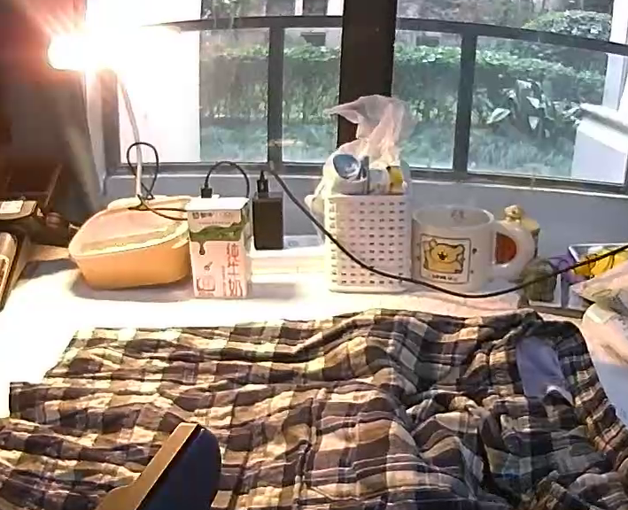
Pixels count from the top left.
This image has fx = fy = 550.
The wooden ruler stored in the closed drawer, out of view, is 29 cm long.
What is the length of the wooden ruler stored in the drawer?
The wooden ruler is 29 cm long.
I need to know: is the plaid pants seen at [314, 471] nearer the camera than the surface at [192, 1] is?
yes
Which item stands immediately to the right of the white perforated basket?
A white mug with a bear design
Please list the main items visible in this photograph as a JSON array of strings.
["plaid garment", "mug", "white perforated basket", "carton", "orange container", "lamp", "black cable", "window"]
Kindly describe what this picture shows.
The picture shows a plaid garment spread across a white surface in front of a window, with assorted household items lined up behind it and a bright lamp shining at the upper left.
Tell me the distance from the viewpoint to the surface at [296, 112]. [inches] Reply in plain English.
88.4 in, roughly.
